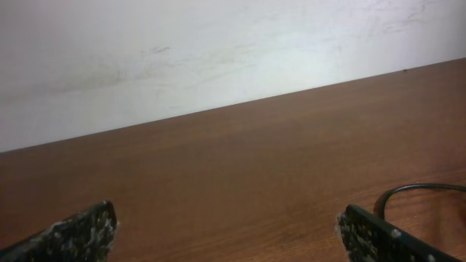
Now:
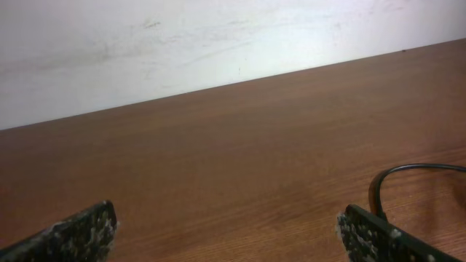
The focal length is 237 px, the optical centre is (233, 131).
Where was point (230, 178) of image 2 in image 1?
[236, 198]
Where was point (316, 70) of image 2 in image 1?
[319, 90]
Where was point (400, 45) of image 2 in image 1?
[401, 65]
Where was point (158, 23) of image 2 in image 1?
[167, 48]
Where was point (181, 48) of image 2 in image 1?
[189, 70]
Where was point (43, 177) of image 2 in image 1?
[54, 196]
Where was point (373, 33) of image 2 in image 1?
[374, 55]
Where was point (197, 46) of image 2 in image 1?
[204, 68]
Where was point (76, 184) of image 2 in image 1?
[86, 203]
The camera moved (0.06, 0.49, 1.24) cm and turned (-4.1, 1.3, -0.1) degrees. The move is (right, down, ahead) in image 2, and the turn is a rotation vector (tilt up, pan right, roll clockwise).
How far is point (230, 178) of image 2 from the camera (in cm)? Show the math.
Same point in image 1: (236, 198)
Lens distortion: small
Corrected for the turn = (236, 198) rotated by (4.1, -1.3, 0.1) degrees = (231, 180)
Parallax in y = 180 − 178 = 2 px, too small to triangulate
Estimated depth ≈ 33.4 cm
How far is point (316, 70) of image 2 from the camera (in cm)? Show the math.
Same point in image 1: (319, 90)
Lens distortion: small
Corrected for the turn = (319, 90) rotated by (4.1, -1.3, 0.1) degrees = (314, 73)
Parallax in y = 73 − 70 = 3 px, too small to triangulate
Estimated depth ≈ 62.1 cm
